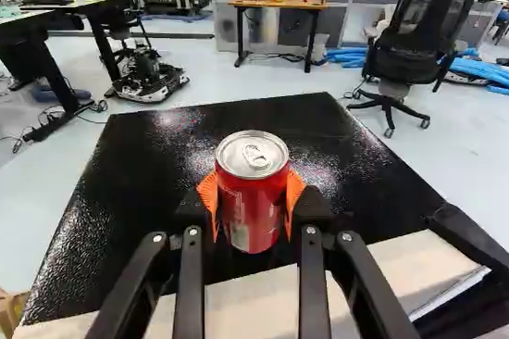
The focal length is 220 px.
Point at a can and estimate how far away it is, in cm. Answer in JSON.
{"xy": [254, 219], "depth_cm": 17.3}
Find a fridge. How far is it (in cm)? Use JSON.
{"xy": [122, 233], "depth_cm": 24.0}
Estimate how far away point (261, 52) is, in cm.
305.9
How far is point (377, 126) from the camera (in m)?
1.802
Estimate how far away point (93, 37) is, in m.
3.790
